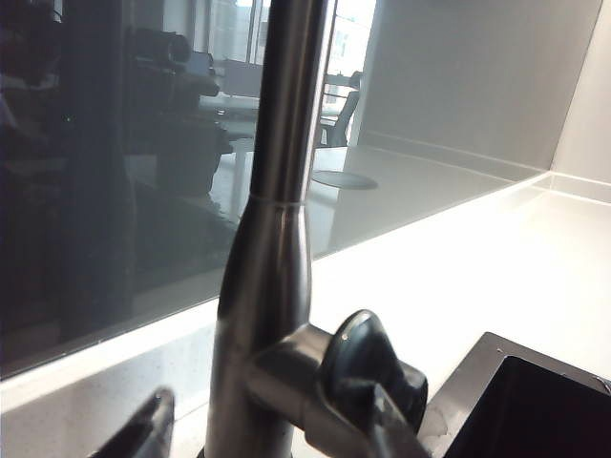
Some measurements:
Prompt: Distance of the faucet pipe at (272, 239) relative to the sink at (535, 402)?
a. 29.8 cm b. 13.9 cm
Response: a

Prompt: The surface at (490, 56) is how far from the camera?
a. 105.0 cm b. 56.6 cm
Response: b

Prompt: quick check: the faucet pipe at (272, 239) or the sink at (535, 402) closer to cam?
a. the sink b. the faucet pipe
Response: b

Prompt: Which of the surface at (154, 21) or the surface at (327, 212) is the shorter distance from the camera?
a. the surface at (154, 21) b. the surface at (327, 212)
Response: a

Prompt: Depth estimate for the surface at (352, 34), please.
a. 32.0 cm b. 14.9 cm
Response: a

